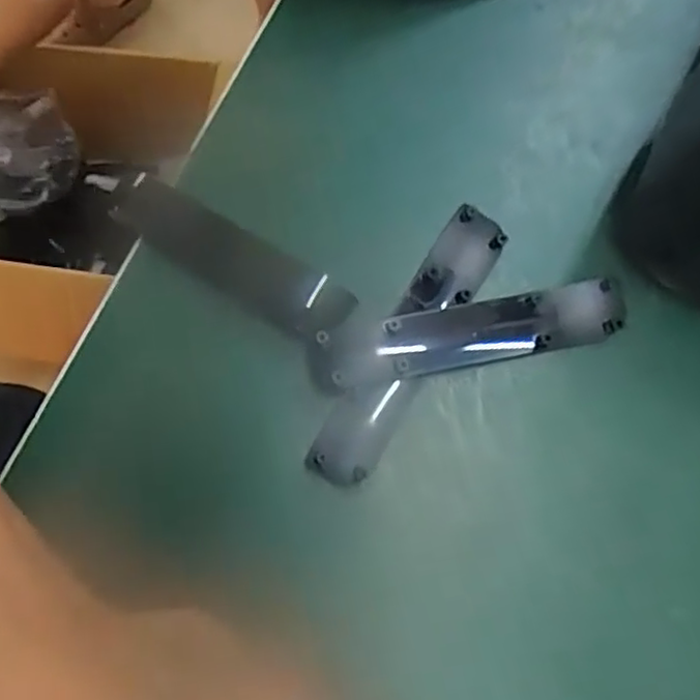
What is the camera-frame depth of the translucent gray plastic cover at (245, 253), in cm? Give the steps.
Edge pixels: (111, 191), (340, 325)
Real size parallel to the image plane ≈ 9.8 cm
Size in the image = √((340 - 111)² + (325 - 191)²) = 265 px
Focal length ≈ 690 px
Distance = focal length · real size / size in the image = 690 · 9.8 / 265 = 25.5 cm
